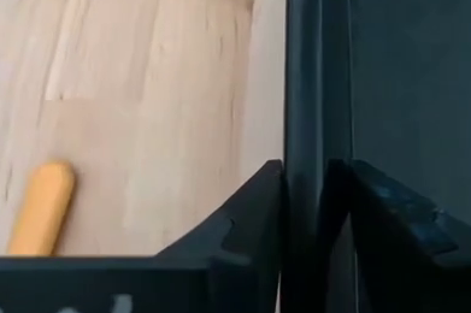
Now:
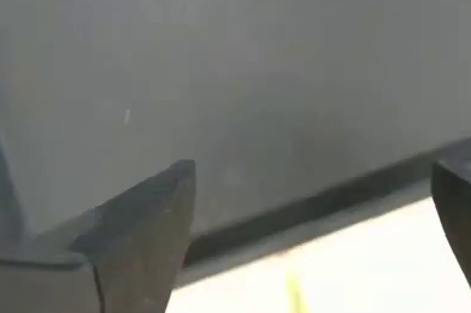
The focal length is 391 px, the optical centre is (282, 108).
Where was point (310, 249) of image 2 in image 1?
out of view
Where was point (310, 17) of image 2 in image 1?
out of view
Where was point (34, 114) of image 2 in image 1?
out of view
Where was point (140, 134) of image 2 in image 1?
out of view
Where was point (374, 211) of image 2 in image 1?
out of view
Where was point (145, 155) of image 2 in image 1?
out of view
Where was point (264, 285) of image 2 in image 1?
out of view
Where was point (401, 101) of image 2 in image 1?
out of view
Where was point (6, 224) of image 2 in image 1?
out of view
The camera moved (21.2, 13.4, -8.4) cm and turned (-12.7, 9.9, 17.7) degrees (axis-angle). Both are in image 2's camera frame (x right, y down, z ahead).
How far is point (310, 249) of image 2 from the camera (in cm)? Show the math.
Same point in image 1: out of view, so can't triangulate
Depth: about 22.6 cm
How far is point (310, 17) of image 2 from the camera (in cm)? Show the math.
Same point in image 1: out of view, so can't triangulate
Depth: about 23.2 cm
